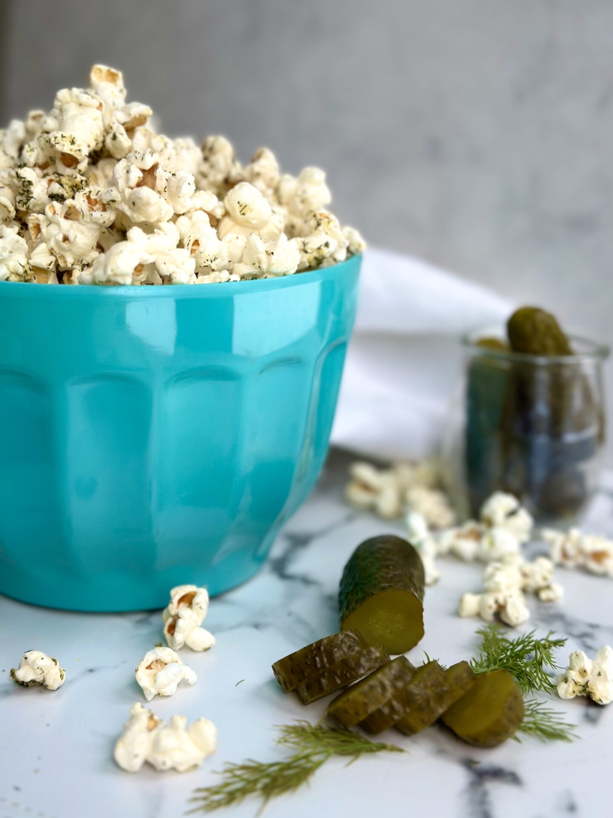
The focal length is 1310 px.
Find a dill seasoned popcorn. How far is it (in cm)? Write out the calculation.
Pixel: (163, 742)
Endpoints: (116, 743), (216, 742)
Apparent size = √((216 − 116)² + (743 − 742)²) = 100 px
Real size ≈ 3.2 cm
Distance from the camera = focal length × real size / apparent size = 1310 × 3.2 / 100 = 41.9 cm
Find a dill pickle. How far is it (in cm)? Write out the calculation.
Pixel: (384, 593)
Endpoints: (378, 537), (390, 653)
Apparent size = √((390 − 378)² + (653 − 537)²) = 117 px
Real size ≈ 4.3 cm
Distance from the camera = focal length × real size / apparent size = 1310 × 4.3 / 117 = 48.1 cm
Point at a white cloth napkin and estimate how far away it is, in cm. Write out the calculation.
Pixel: (406, 354)
Endpoints: (373, 456), (436, 267)
Apparent size = √((436 − 373)² + (456 − 267)²) = 199 px
Real size ≈ 10.4 cm
Distance from the camera = focal length × real size / apparent size = 1310 × 10.4 / 199 = 68.5 cm
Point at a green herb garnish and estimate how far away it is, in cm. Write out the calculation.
Pixel: (287, 770)
Endpoints: (190, 810), (399, 747)
Apparent size = √((399 − 190)² + (810 − 747)²) = 218 px
Real size ≈ 7.0 cm
Distance from the camera = focal length × real size / apparent size = 1310 × 7.0 / 218 = 42.1 cm
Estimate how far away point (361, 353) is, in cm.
70.5
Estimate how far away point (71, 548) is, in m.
0.479
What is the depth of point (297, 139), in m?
0.740
